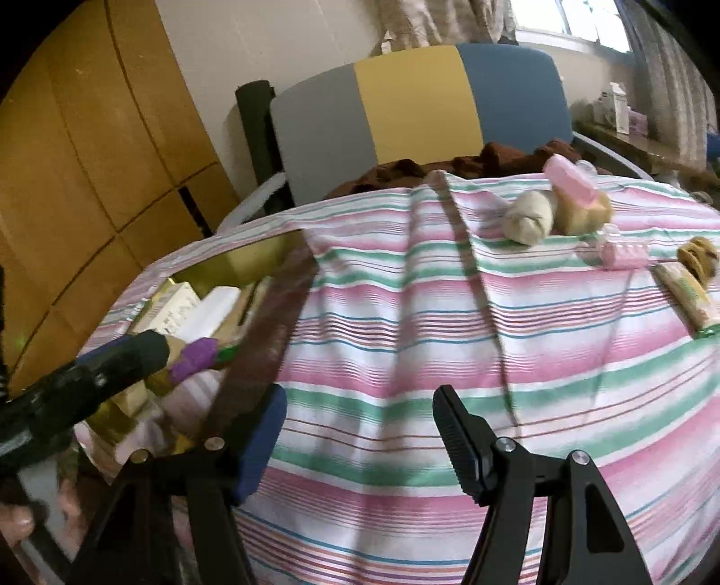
Find which of point 329,204 and point 376,163 lies farther from the camera. Reply in plain English.
Looking at point 329,204 and point 376,163, the one further back is point 376,163.

what is distance of point 494,471 to the camera
Reply in plain English.
From the lens, point 494,471 is about 65 mm away.

Tell me if point 439,124 is farther away than point 222,387. (yes/no)
yes

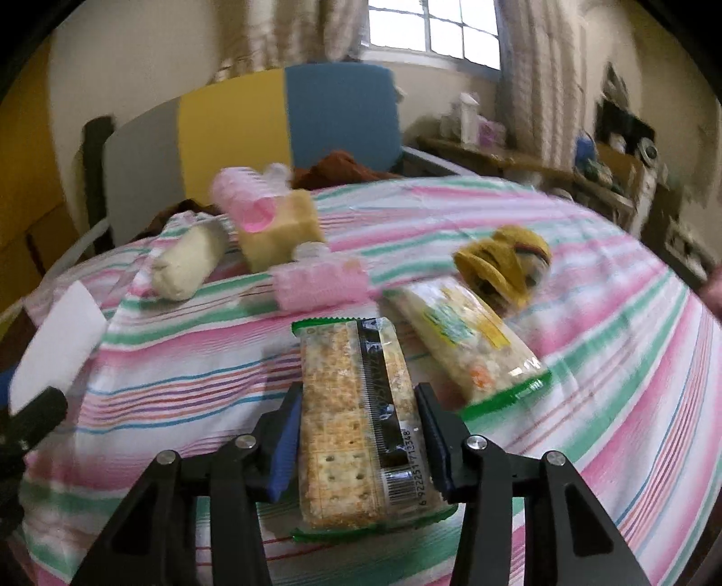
Find which of point 528,396 and point 304,200 lies farther from the camera. Reply in plain English.
Looking at point 528,396 and point 304,200, the one further back is point 304,200.

what is distance of point 306,257 to the camera
Reply in plain English.
From the lens, point 306,257 is about 211 mm away.

Tell me if point 280,148 is farther away than point 154,328. (yes/no)
yes

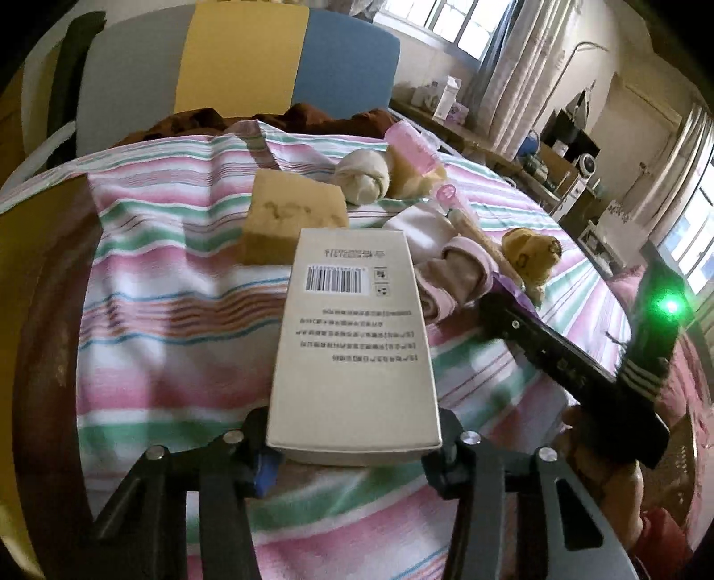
Find which of point 370,393 and point 174,399 lies farther from the camera. Reply in plain English.
Looking at point 370,393 and point 174,399, the one further back is point 174,399.

what is distance of point 523,431 to the camera
Reply in plain English.
From the lens, point 523,431 is about 152 mm away.

Tell me if point 160,289 is farther away than point 296,469. (yes/no)
yes

